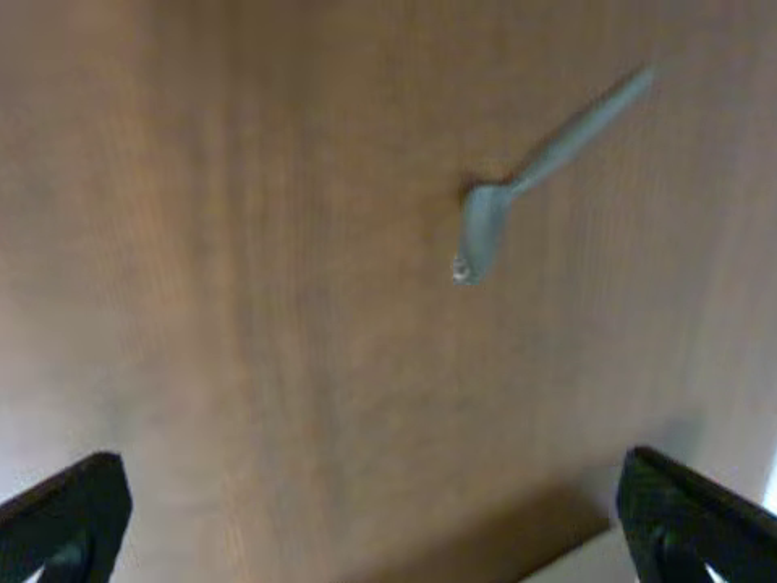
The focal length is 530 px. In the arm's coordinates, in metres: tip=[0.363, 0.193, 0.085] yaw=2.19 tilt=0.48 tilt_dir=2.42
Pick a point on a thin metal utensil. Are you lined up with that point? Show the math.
Thin metal utensil: pixel (489, 200)
Going straight down, the gripper lands at: (244, 305)
Offset right in the image ≈ 0.096 m
Offset up in the image ≈ 0.030 m
Image right, in the arm's axes = (cos(yaw), sin(yaw)) = (cos(2.19), sin(2.19)) = (-0.580, 0.814)
Image up, in the arm's axes = (-sin(yaw), cos(yaw)) = (-0.814, -0.580)
Move = offset right * image right + offset up * image up = 0.096 * (-0.580, 0.814) + 0.030 * (-0.814, -0.580) = (-0.080, 0.061) m
Goal = tip + move = (0.363, 0.193) + (-0.080, 0.061) = (0.283, 0.254) m
Length of the move = sqrt((-0.080)^2 + 0.061^2) = 0.101 m
Lined up (within 0.02 m)? 0.101 >= 0.02, so no
